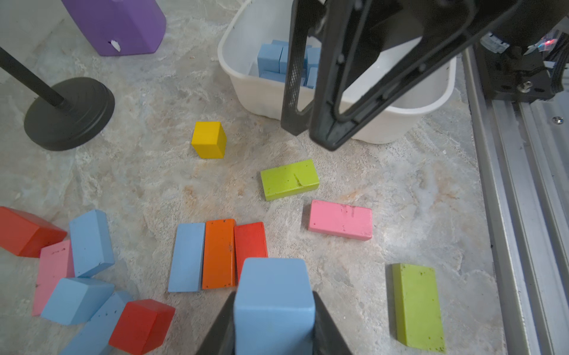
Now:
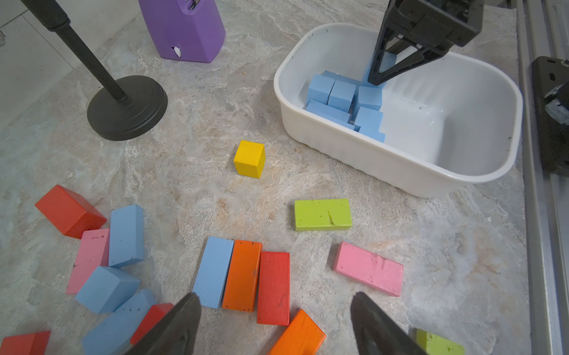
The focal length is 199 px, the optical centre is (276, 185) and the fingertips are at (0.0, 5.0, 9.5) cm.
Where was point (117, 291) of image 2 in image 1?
[88, 298]
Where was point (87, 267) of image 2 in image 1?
[50, 283]
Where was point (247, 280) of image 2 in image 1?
[224, 257]
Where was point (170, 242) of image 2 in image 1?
[140, 240]
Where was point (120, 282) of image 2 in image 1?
[89, 288]
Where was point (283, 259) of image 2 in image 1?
[257, 229]
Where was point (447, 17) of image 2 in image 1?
out of view
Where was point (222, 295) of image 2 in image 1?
[201, 278]
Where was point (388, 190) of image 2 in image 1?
[350, 144]
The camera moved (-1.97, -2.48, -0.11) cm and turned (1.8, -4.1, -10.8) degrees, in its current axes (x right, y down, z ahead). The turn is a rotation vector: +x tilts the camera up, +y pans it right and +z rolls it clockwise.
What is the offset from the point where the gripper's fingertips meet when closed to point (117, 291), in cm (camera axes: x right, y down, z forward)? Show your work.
Same point in image 1: (88, 298)
Lens distortion: small
Corrected for the turn = (88, 298) rotated by (-1.8, 4.1, 10.8) degrees = (94, 264)
Parallax in y = 264 - 291 = -27 px
Pixels from centre = 264 - 185 = 79 px
Depth = (focal length * move down - pixels from centre * move ahead) / parallax = (199 * (-2.48) - 79 * (-0.11)) / (-27) = (-493.52 - (-8.69)) / (-27) = -484.83 / (-27) = 18.0 cm
Right of the camera ≈ -14.4 cm
Down from the camera ≈ 9.0 cm
From the fingertips = (right, down, depth) - fingertips = (-14.4, 9.0, 18.0) - (0.0, 5.0, 9.5) = (-14.4, 4.0, 8.5) cm
If I closed now, would that point be between the fingertips? no
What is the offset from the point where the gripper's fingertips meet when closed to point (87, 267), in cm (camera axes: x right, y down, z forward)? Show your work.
Same point in image 1: (50, 283)
Lens distortion: small
Corrected for the turn = (50, 283) rotated by (-1.8, 4.1, 10.8) degrees = (64, 243)
Parallax in y = 243 - 267 = -24 px
Pixels from centre = 243 - 185 = 58 px
Depth = (focal length * move down - pixels from centre * move ahead) / parallax = (199 * (-2.48) - 58 * (-0.11)) / (-24) = (-493.52 - (-6.38)) / (-24) = -487.14 / (-24) = 20.3 cm
Right of the camera ≈ -19.4 cm
Down from the camera ≈ 7.8 cm
From the fingertips = (right, down, depth) - fingertips = (-19.4, 7.8, 20.3) - (0.0, 5.0, 9.5) = (-19.4, 2.8, 10.8) cm
If I closed now, would that point be between the fingertips? no
